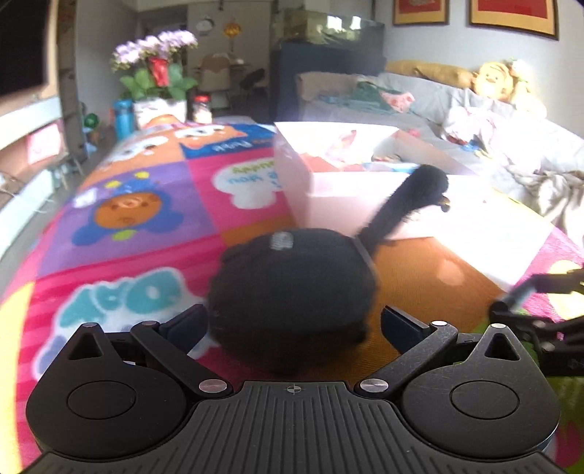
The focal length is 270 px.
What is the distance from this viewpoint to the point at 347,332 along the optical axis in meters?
0.113

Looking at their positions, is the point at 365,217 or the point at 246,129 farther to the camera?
the point at 246,129

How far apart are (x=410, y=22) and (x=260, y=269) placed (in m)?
2.485

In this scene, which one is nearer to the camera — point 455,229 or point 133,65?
point 455,229

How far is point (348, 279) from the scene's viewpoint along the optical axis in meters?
0.111

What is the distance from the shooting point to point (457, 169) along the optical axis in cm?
26.8

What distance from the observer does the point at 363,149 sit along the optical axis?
14.74 inches

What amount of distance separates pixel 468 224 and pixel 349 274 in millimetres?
229

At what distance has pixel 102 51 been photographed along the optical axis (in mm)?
2164

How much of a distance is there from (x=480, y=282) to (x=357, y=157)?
0.232 meters

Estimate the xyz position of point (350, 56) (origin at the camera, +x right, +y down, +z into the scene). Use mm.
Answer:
(489, -1537, 1866)

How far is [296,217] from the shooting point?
259 mm

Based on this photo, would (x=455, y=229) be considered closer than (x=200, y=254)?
No

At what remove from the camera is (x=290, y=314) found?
108mm

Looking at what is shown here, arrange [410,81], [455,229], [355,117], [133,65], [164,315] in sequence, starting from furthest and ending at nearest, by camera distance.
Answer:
1. [410,81]
2. [355,117]
3. [133,65]
4. [455,229]
5. [164,315]

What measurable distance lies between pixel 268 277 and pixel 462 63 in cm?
199.5

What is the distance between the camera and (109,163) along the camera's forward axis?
0.388 meters

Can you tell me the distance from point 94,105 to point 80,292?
3.267m

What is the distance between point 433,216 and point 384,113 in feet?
4.307

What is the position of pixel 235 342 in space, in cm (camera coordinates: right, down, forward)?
(-2.6, 4.6, 11.5)

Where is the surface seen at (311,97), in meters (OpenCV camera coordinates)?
(0.146, -1.047, 1.805)

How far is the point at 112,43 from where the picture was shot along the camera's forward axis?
2.395 metres

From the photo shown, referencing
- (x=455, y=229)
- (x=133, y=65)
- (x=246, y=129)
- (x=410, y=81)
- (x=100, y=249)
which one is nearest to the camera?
(x=100, y=249)
